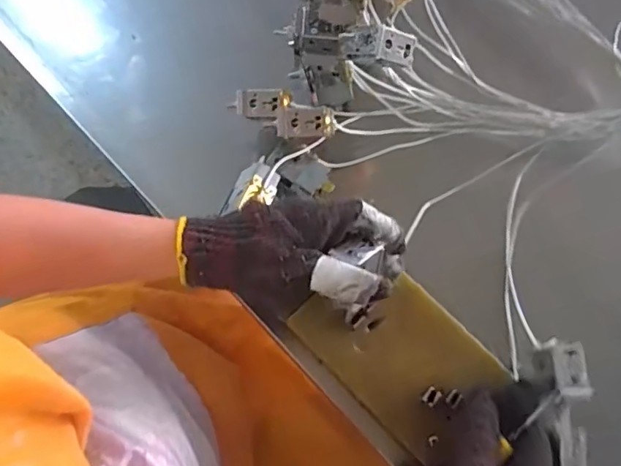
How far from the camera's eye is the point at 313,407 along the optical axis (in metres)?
0.577

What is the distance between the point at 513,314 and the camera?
0.438m

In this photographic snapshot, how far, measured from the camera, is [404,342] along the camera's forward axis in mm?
424

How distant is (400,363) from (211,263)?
178 millimetres

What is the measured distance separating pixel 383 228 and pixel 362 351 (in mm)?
110

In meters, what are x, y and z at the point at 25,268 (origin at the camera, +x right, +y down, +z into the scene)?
(-0.178, 0.022, 0.340)

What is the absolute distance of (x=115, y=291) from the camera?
21.27 inches

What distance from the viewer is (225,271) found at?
338 millimetres

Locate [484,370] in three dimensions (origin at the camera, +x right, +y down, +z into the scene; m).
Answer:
(0.135, 0.107, 0.406)

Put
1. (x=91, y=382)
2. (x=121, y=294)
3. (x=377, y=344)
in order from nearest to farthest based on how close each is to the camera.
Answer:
(x=91, y=382) → (x=377, y=344) → (x=121, y=294)

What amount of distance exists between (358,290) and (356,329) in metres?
0.097

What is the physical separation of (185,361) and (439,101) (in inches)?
14.23

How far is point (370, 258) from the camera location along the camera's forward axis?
1.210 feet

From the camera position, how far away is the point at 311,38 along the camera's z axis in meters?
0.392

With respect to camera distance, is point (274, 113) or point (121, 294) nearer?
point (274, 113)

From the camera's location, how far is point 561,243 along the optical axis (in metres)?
0.560

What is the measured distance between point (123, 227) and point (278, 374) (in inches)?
11.43

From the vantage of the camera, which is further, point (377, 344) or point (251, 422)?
point (251, 422)

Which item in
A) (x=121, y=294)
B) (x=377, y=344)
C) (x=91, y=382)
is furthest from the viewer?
(x=121, y=294)

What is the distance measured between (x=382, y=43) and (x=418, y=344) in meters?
0.235

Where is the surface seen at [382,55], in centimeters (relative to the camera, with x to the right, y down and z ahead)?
(5.2, -13.0, 37.3)

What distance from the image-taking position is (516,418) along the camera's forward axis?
362 millimetres
